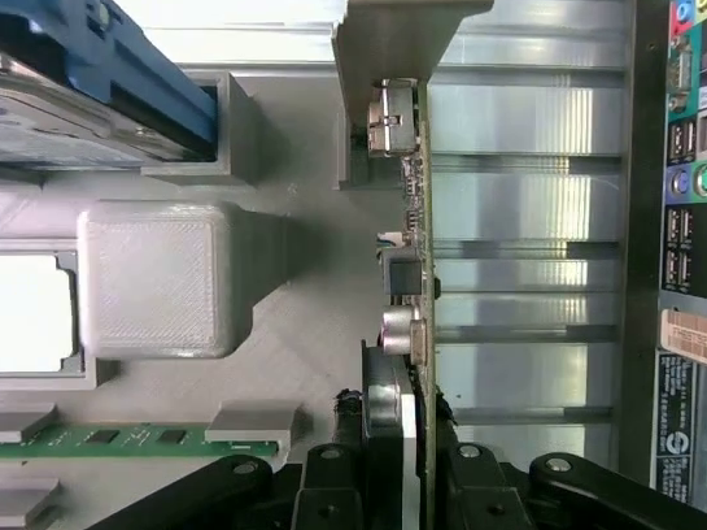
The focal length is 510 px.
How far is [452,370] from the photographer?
9.45 inches

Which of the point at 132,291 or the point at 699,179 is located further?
the point at 699,179

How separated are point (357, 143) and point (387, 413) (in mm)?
116

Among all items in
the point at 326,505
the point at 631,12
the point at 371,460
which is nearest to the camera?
the point at 326,505

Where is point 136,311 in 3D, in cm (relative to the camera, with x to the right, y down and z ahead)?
(-3.8, 0.8, 9.1)

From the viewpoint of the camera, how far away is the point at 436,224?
0.235m

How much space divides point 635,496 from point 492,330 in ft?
0.492

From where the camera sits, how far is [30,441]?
22.0 cm

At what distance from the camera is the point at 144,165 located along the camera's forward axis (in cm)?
18.9

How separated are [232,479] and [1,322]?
0.577 feet

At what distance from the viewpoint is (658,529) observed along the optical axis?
8.1cm

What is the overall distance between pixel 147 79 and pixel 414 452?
0.111 metres

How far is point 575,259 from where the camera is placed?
0.235 meters

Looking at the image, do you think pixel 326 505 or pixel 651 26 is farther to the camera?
pixel 651 26

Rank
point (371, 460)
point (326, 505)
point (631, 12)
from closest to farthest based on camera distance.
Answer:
1. point (326, 505)
2. point (371, 460)
3. point (631, 12)

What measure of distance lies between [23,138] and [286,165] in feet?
0.340

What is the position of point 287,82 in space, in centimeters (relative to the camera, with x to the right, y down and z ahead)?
(-2.9, -8.1, 22.7)

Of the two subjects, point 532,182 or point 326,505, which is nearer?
point 326,505

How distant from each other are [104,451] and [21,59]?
17.6 centimetres

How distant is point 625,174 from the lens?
0.220m

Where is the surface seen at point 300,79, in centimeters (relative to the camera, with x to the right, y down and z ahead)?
(-2.4, -8.2, 22.7)

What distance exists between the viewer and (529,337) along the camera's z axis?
23.8cm

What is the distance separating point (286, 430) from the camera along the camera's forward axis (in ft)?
0.700
